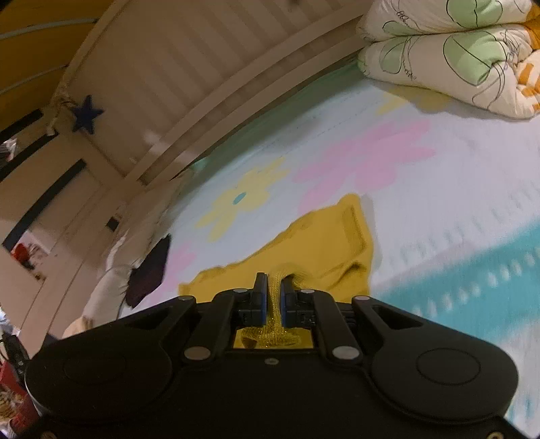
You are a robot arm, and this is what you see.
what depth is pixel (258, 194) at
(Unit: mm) about 623 millimeters
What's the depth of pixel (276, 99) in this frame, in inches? about 41.5 inches
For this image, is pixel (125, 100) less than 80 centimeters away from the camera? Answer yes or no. no
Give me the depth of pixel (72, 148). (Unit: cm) about 102.8 centimeters
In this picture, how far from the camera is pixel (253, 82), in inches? about 39.3 inches
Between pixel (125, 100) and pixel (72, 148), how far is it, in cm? about 40.9 centimeters
